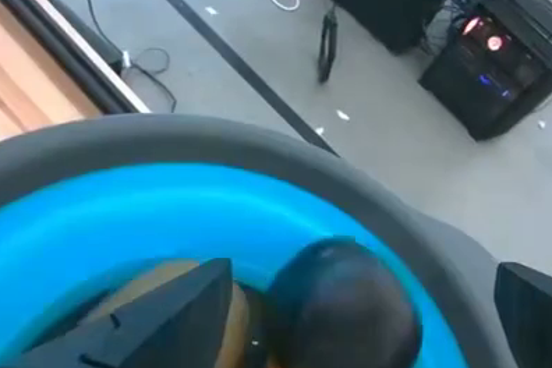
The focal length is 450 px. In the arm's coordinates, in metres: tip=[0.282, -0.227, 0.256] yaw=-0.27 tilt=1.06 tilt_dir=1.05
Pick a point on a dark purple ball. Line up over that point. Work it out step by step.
Dark purple ball: at (340, 311)
Spot straight below the gripper: (297, 345)
Offset right in the image ≈ 0.012 m
Offset up in the image ≈ 0.010 m
Image right, in the arm's axes = (cos(yaw), sin(yaw)) = (cos(-0.27), sin(-0.27)) = (0.964, -0.267)
Image up, in the arm's axes = (-sin(yaw), cos(yaw)) = (0.267, 0.964)
Move = offset right × image right + offset up × image up = 0.012 × (0.964, -0.267) + 0.010 × (0.267, 0.964) = (0.014, 0.006) m
New position = tip + move = (0.282, -0.227) + (0.014, 0.006) = (0.296, -0.221) m
Length of the move = √(0.014² + 0.006²) = 0.015 m
Lined up before moving (within 0.02 m)? 0.015 < 0.02, so yes
